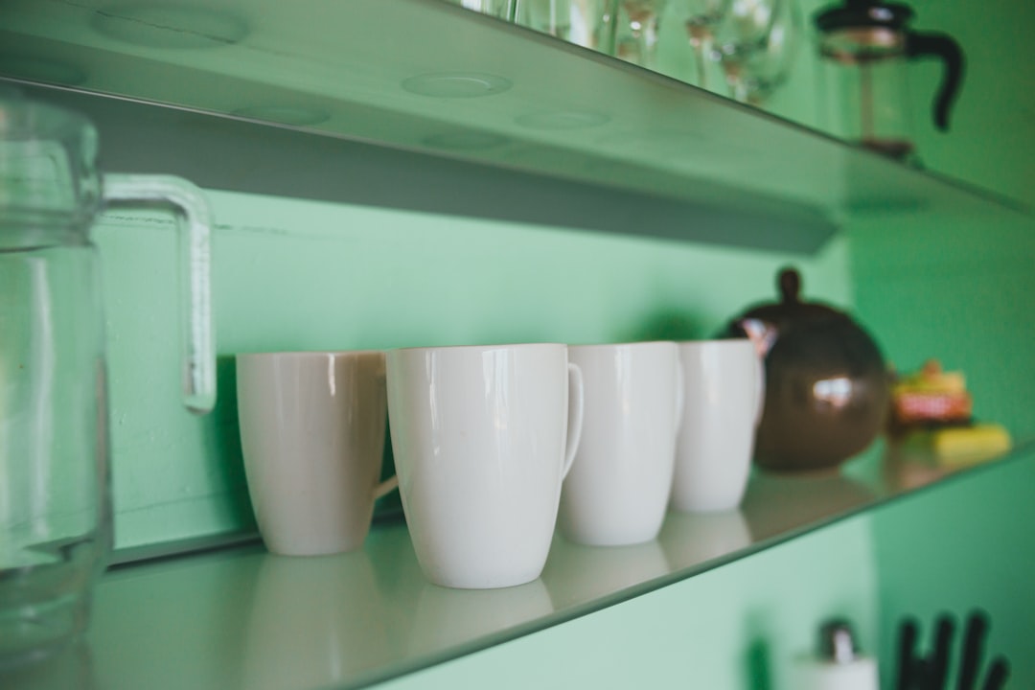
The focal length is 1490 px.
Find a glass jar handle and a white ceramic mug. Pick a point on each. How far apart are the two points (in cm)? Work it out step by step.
Glass jar handle: at (189, 273), depth ≈ 68.9 cm
White ceramic mug: at (483, 455), depth ≈ 74.6 cm
Offset in the image plane ≈ 16.1 cm
Depth offset = 74.6 - 68.9 = 5.7 cm
Straight-line distance = √(offset in the image plane² + depth offset²) = √(16.1² + 5.7²) = 17.1 cm
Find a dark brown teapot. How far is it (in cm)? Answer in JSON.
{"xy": [815, 382], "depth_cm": 103.4}
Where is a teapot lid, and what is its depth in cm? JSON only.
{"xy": [792, 304], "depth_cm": 107.4}
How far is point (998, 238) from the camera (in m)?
1.318
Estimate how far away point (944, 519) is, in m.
1.372
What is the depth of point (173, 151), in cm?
82.3
